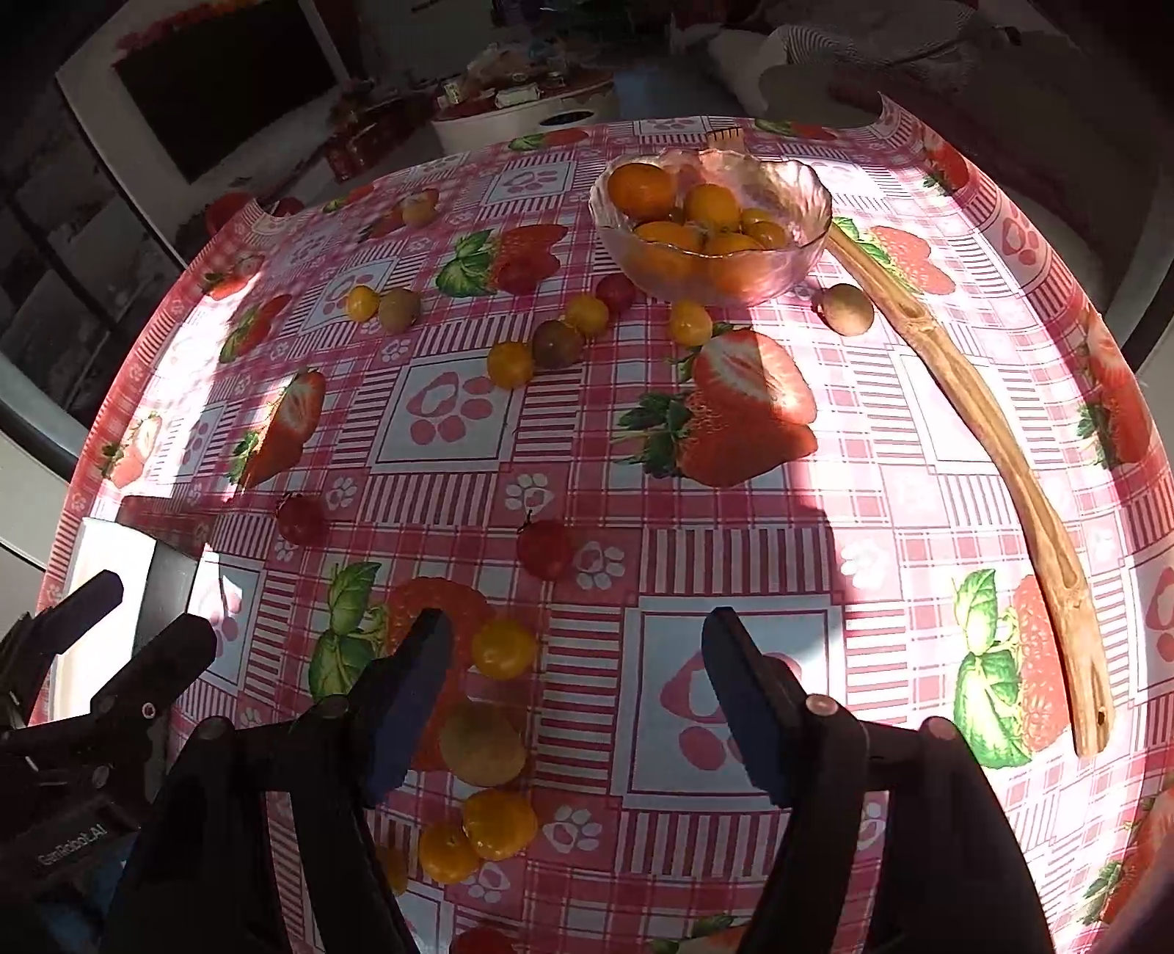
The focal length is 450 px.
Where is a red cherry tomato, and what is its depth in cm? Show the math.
Pixel: (544, 541)
Endpoints: (540, 520), (548, 579)
Size in pixels = sqrt((548 - 540)^2 + (579 - 520)^2) = 60 px
Real size ≈ 2.0 cm
Depth = focal length * real size / size in pixels = 450 * 2.0 / 60 = 15.0 cm
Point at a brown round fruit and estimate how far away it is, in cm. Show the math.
Pixel: (556, 346)
Endpoints: (531, 344), (583, 344)
Size in pixels = 583 - 531 = 52 px
Real size ≈ 2.3 cm
Depth = focal length * real size / size in pixels = 450 * 2.3 / 52 = 19.9 cm
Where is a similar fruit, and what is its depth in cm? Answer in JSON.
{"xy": [499, 820], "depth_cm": 10.7}
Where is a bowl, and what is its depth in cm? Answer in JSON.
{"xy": [789, 190], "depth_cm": 18.7}
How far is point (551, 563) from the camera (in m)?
0.148
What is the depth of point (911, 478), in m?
0.144
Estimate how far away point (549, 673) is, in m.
0.144
